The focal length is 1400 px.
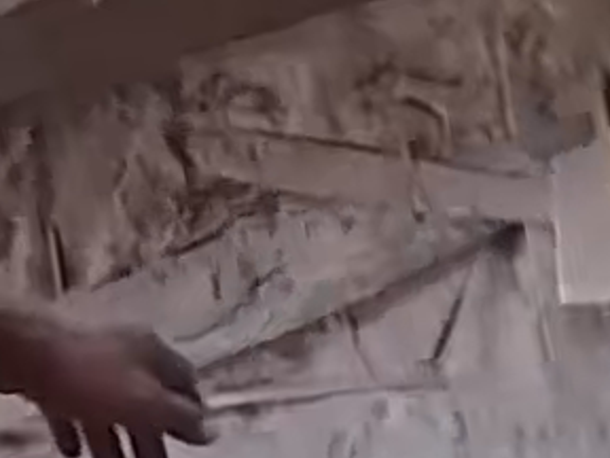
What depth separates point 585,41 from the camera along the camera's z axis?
1.601m

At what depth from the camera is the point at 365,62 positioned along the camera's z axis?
1.614 m

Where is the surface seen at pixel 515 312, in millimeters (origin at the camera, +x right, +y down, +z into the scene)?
(232, 92, 1541)

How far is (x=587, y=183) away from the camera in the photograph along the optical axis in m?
1.575

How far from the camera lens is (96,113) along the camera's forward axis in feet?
5.357

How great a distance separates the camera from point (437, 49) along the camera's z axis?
1617 millimetres

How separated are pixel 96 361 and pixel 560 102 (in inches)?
39.69

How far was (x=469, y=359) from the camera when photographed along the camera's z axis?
1.532m

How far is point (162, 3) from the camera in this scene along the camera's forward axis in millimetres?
1484

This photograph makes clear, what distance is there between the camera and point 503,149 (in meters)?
1.583

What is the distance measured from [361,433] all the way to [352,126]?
0.346 meters

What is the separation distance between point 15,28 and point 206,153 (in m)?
0.272

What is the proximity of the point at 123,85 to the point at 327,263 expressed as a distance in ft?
1.025

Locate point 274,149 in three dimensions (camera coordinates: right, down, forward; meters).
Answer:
(-0.035, -0.092, 1.625)

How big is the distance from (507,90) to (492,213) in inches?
5.92

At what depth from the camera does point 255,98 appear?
64.28 inches

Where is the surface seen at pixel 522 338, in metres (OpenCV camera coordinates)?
(0.238, 0.119, 1.533)

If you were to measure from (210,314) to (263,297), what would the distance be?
2.49 inches
